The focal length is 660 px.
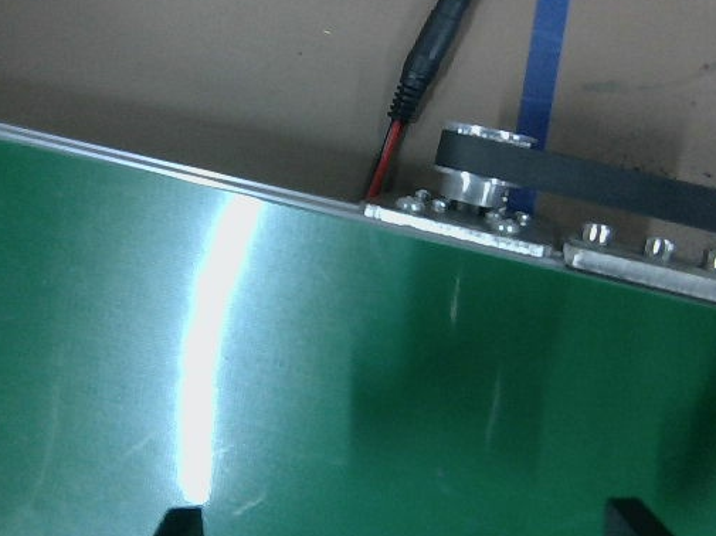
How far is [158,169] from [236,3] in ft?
0.289

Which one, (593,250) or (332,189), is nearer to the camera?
(593,250)

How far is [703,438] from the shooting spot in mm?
155

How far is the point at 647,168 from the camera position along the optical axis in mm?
211

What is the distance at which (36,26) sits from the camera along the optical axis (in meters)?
0.255

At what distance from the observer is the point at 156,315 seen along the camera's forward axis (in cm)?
18.5

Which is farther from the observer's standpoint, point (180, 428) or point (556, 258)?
point (180, 428)

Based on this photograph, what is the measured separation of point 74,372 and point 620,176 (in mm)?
162

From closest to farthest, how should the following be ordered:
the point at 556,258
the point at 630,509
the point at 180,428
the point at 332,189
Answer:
the point at 630,509, the point at 556,258, the point at 180,428, the point at 332,189

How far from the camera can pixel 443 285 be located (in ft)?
0.535

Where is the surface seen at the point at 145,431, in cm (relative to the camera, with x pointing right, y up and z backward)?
(-6.2, -4.8, -19.2)

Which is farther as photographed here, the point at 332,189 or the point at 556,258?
the point at 332,189

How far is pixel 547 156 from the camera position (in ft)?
0.557

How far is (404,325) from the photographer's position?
6.61 inches

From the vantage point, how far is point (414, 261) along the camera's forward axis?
16.4 cm

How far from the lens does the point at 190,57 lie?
0.792ft

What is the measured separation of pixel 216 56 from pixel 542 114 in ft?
0.386

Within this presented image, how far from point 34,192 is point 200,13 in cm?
9.3

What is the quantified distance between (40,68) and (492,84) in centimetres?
17.5

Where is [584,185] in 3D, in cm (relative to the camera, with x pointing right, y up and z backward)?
(5.7, 2.1, -16.6)

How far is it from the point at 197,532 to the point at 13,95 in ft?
0.671

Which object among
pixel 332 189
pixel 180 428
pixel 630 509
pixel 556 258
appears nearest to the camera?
pixel 630 509

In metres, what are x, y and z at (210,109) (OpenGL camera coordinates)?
(-0.055, 0.059, -0.243)
